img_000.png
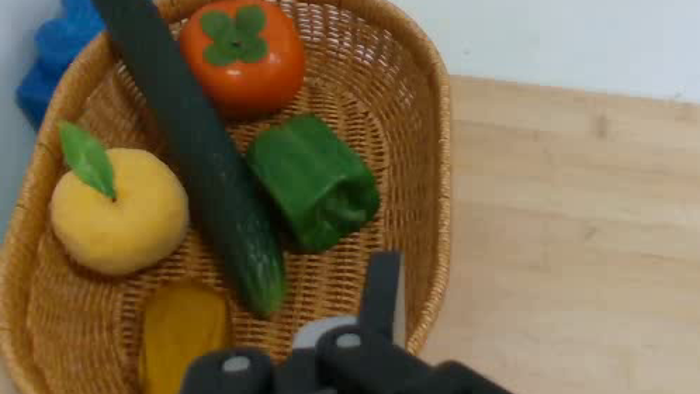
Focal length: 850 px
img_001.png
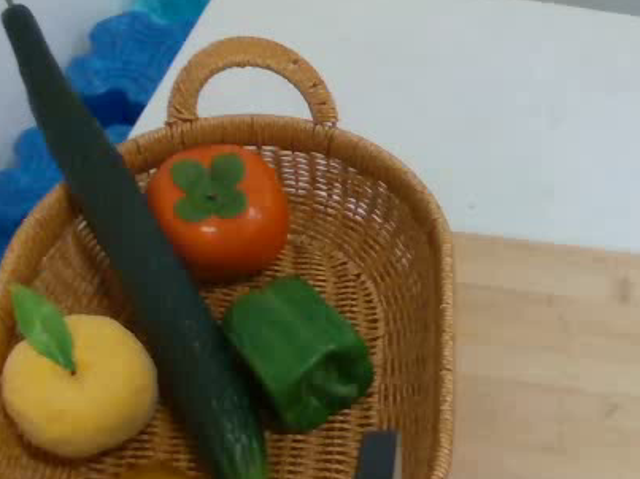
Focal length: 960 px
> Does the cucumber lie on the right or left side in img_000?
left
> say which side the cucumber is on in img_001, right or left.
left
